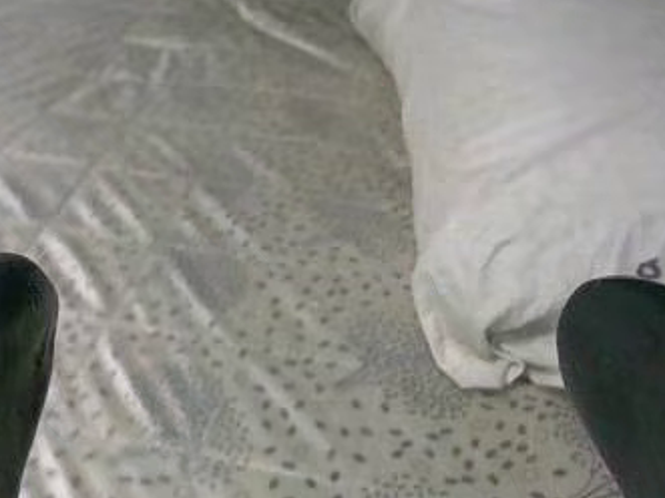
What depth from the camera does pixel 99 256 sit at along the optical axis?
634 mm

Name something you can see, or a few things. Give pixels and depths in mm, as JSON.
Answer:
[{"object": "pillow", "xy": [593, 147], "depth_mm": 565}]

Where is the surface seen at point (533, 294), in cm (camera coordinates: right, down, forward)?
(12.6, 2.9, 53.1)

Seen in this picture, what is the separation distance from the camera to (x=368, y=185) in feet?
2.427

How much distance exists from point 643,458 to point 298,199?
2.070 feet

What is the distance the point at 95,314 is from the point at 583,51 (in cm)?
41.7

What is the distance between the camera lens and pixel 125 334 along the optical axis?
22.42 inches

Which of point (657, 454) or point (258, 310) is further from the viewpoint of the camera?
point (258, 310)

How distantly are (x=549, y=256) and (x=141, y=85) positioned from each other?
0.501m

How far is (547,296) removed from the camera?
0.530 meters

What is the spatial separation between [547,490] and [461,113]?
0.927 feet

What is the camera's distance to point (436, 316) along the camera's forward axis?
56.2cm

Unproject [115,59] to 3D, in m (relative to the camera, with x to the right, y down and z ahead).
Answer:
(-0.243, -0.212, 0.896)

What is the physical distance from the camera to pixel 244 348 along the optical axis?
1.868 feet

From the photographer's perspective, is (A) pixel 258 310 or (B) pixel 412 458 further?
(A) pixel 258 310

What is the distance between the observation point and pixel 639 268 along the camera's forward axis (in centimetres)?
52.9

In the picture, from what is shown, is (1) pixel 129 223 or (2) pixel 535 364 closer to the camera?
(2) pixel 535 364

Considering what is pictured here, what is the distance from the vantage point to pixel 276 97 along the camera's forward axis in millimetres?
856
